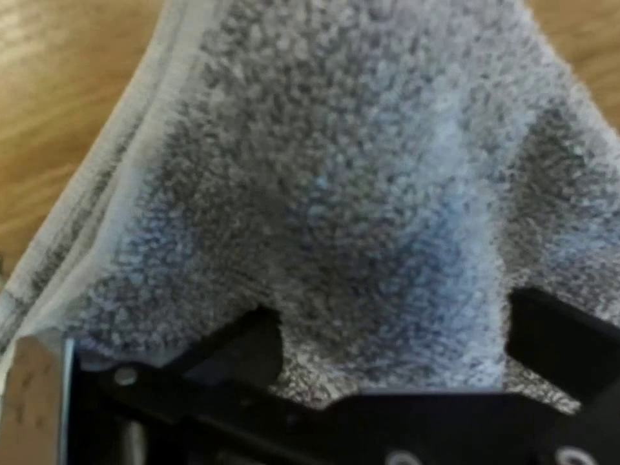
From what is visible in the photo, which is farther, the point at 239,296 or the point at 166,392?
the point at 239,296

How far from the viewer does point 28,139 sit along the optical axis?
134mm

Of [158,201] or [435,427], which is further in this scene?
[158,201]

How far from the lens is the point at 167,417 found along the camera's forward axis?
0.286 feet

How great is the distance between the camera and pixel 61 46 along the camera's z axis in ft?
0.419

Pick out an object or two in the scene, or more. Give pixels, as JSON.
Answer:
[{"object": "towel", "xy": [361, 162]}]

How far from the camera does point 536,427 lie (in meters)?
0.090

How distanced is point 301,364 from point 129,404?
66 mm

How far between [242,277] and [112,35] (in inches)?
2.98

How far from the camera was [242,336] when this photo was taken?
0.405 ft

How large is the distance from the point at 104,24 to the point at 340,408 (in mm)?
115

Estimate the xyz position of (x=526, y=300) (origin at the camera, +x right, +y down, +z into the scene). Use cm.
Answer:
(6.6, 2.1, 14.7)

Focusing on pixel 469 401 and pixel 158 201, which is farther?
pixel 158 201

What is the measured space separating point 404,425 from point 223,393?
3.6 centimetres

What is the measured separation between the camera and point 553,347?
0.136 meters

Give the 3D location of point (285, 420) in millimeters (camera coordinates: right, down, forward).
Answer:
(-4, 34, 85)

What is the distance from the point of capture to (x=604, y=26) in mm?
152

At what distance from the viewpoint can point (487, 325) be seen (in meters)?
0.144
